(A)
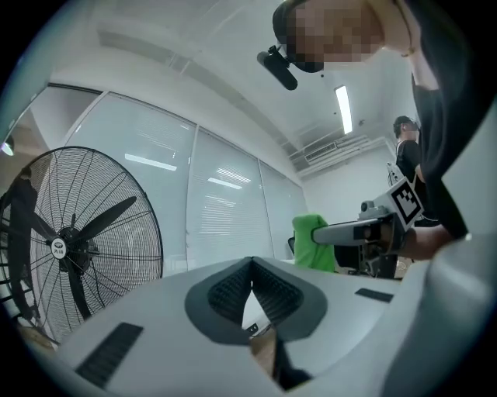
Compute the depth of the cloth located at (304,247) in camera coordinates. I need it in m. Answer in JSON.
{"result_m": 0.17}

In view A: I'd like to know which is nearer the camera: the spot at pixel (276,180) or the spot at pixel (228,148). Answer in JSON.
{"result": "spot at pixel (228,148)"}

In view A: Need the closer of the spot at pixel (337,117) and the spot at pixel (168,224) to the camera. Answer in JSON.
{"result": "spot at pixel (168,224)"}

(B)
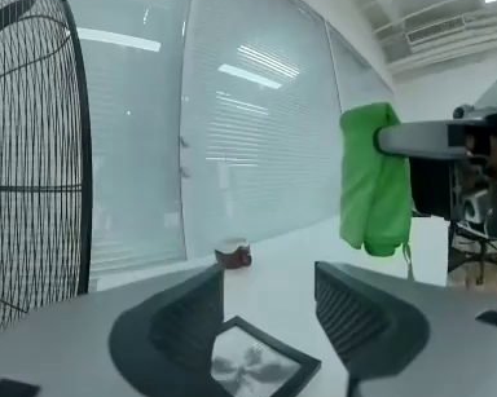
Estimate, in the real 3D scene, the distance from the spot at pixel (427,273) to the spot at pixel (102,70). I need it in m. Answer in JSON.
{"result_m": 0.98}

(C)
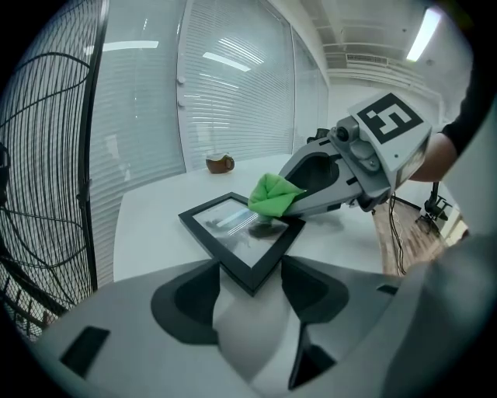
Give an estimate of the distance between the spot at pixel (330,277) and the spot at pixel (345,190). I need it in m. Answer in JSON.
{"result_m": 0.10}

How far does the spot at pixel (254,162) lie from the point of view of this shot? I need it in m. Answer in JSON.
{"result_m": 0.62}

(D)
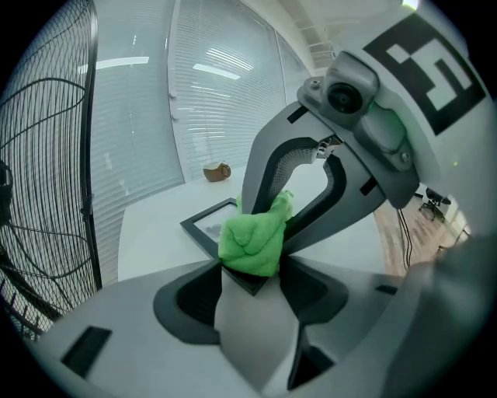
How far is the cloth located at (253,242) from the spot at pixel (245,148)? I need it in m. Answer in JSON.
{"result_m": 0.70}

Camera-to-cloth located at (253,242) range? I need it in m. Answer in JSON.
{"result_m": 0.10}

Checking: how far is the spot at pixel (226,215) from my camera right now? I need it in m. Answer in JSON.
{"result_m": 0.19}

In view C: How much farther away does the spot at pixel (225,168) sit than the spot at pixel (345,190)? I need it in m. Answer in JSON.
{"result_m": 0.31}

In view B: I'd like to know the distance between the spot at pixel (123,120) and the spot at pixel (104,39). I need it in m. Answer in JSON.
{"result_m": 0.28}

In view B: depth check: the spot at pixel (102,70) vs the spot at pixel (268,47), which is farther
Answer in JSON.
{"result": "spot at pixel (268,47)"}

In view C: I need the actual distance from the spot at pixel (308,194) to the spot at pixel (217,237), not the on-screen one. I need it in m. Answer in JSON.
{"result_m": 0.12}

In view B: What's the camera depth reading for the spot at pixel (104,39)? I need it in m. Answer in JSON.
{"result_m": 0.41}

